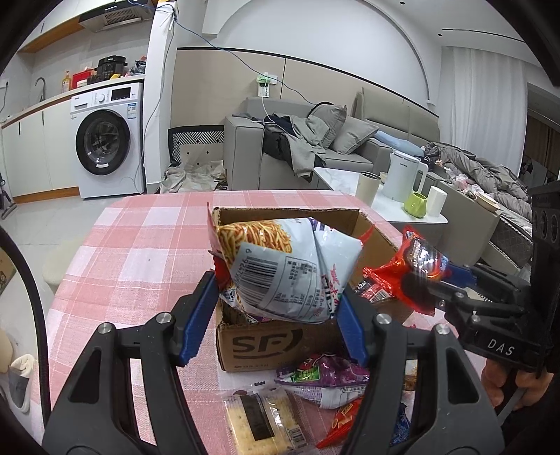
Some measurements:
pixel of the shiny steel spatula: Shiny steel spatula not found.
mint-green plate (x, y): Can't see any mint-green plate.
red cookie packet position in the image: (417, 259)
open cardboard box (x, y): (266, 345)
pink checked tablecloth (x, y): (140, 252)
pixel (100, 238)–pixel (202, 361) distance: 0.327 metres.
depth to pixel (220, 403): 0.148 metres.
